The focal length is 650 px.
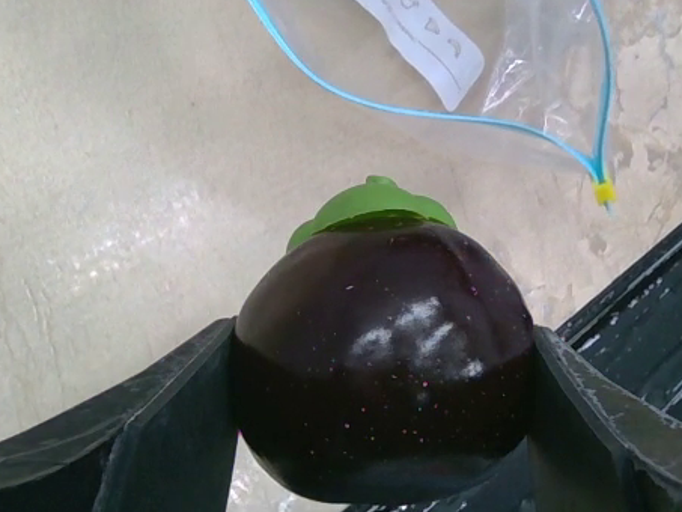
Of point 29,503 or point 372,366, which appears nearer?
point 29,503

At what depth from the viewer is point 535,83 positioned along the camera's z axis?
0.362 m

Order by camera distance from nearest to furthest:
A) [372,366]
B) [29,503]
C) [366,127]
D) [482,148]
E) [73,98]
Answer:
[29,503] < [372,366] < [73,98] < [366,127] < [482,148]

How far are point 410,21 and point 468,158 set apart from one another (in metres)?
0.078

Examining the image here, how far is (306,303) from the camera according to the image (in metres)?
0.120

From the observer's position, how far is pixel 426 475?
119 mm

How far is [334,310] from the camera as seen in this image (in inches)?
4.62

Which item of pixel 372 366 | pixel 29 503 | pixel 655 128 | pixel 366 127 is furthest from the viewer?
pixel 655 128

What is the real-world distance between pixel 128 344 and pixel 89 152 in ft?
0.253

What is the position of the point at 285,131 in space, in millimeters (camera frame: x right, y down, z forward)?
(-25, -57, 301)

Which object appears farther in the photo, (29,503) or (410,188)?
(410,188)

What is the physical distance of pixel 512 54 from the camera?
35.8cm

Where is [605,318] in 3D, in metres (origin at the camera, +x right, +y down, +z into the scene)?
(0.153, 0.036, 0.361)

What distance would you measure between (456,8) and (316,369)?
0.285 metres

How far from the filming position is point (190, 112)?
286 millimetres

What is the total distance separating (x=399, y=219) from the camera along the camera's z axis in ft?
0.443

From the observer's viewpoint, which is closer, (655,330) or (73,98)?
(73,98)

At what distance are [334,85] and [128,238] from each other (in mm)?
119

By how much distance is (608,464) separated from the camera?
0.259 feet

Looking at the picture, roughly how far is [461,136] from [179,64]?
144mm

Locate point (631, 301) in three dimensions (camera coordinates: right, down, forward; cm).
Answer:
(17.2, 2.7, 36.8)

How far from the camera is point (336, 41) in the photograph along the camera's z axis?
0.317 meters

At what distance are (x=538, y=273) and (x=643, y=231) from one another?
0.296 ft
